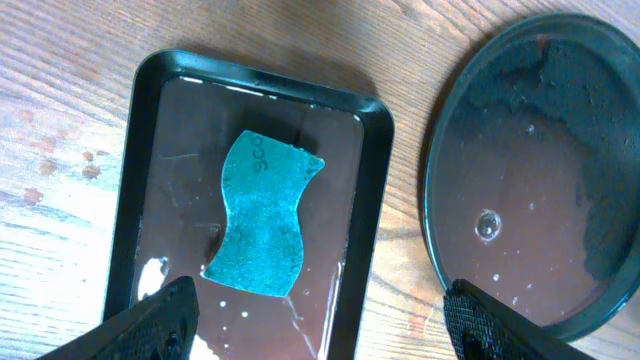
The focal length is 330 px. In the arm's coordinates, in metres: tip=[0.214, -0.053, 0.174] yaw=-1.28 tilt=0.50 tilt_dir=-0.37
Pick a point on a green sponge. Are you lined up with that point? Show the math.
Green sponge: pixel (270, 170)
Where the gripper would land: (254, 212)
Offset right in the picture ≈ 0.011 m
Offset up in the picture ≈ 0.031 m
Picture right, in the arm's axes = (cos(yaw), sin(yaw)) = (cos(-1.28), sin(-1.28)) = (0.287, -0.958)
Picture up, in the arm's axes = (-sin(yaw), cos(yaw)) = (0.958, 0.287)
Move = offset right × picture right + offset up × picture up = 0.011 × (0.287, -0.958) + 0.031 × (0.958, 0.287) = (0.033, -0.002) m
Target = tip + move = (0.214, -0.053) + (0.033, -0.002) = (0.247, -0.055) m
Length of the move = √(0.033² + (-0.002)²) = 0.033 m
Lined up (within 0.02 m)? 0.033 ≥ 0.02, so no
